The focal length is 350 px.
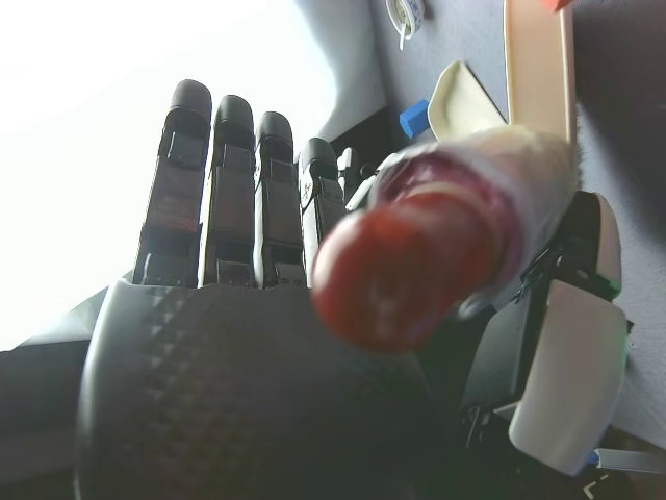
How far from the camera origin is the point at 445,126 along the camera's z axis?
41.0cm

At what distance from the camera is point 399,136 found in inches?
23.85

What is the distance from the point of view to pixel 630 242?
256 mm
